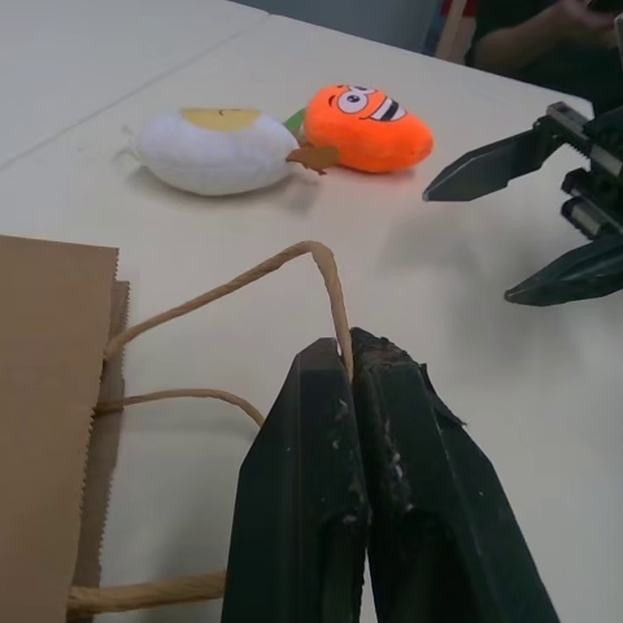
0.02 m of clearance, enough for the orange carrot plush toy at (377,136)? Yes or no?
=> no
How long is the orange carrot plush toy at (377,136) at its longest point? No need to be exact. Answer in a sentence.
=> The longest visible dimension of the orange carrot plush toy at (377,136) is 0.09 m.
